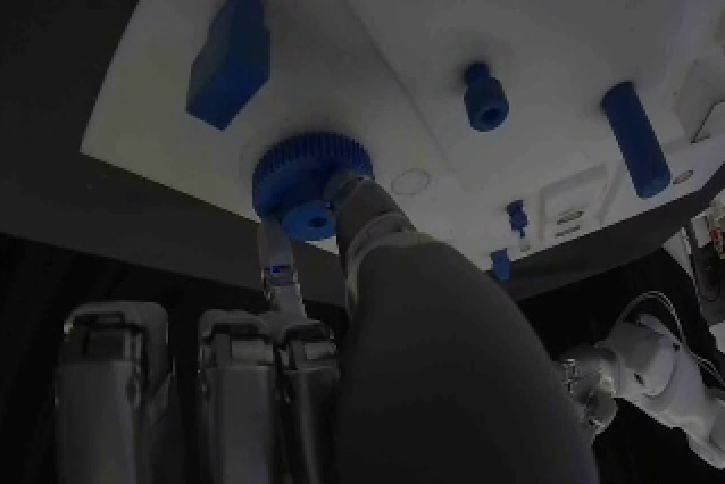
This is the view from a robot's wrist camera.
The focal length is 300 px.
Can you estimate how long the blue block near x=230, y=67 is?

3.0 cm.

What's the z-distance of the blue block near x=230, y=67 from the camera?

5.9 cm.

